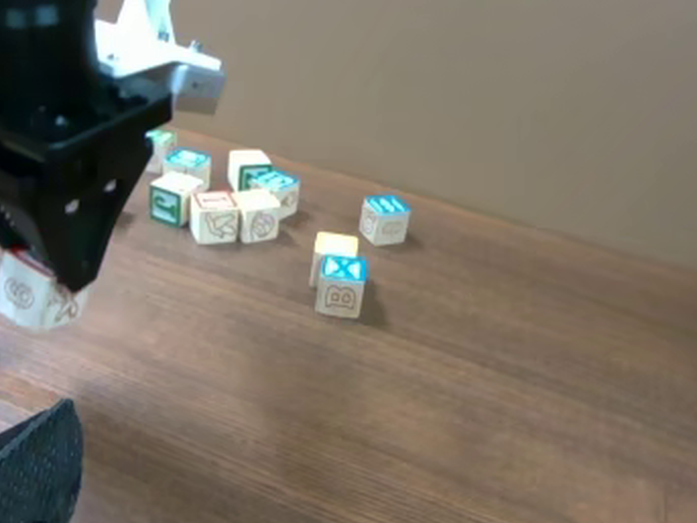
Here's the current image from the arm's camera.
Which is closest to the pincers, the white digit cube located at x=387, y=212 or the cream cube located at x=332, y=243?
Answer:
The answer is the cream cube.
